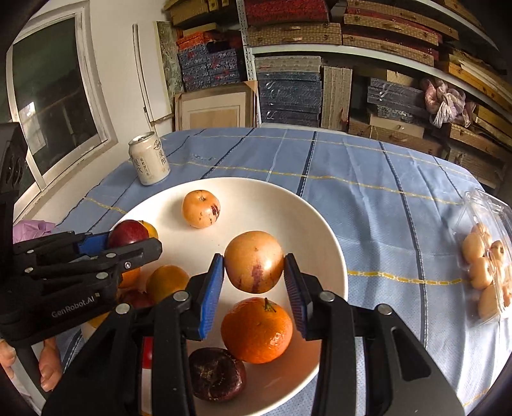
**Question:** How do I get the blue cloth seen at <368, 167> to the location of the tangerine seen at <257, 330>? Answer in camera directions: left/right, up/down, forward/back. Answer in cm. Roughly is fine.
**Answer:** left 21, then down 15, then back 21

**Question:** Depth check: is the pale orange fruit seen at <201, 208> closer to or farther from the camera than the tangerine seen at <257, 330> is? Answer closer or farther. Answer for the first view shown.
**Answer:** farther

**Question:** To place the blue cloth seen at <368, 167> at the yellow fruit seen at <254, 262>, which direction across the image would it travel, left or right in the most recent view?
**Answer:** left

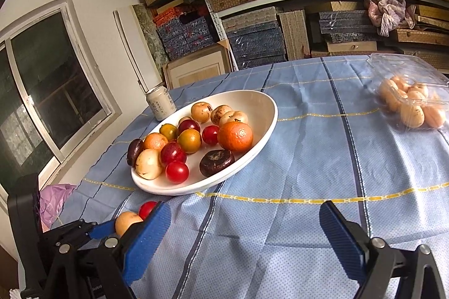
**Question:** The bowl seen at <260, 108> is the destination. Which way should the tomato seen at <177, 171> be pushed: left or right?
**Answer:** right

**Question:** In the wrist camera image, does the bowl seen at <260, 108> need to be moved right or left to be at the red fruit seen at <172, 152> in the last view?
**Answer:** left

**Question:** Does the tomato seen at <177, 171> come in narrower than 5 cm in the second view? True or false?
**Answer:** True.

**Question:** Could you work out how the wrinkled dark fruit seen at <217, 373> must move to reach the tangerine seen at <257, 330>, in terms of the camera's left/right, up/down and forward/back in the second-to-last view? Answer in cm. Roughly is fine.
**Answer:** right 2, then up 3, then forward 1

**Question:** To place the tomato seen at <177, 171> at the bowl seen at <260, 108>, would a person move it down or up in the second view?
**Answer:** up

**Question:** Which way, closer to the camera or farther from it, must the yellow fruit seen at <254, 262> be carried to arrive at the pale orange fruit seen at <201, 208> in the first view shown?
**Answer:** farther

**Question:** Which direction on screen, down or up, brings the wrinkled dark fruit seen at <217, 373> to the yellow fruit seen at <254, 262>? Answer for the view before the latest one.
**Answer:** up

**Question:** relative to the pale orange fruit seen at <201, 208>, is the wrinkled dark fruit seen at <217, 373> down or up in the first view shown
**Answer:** down

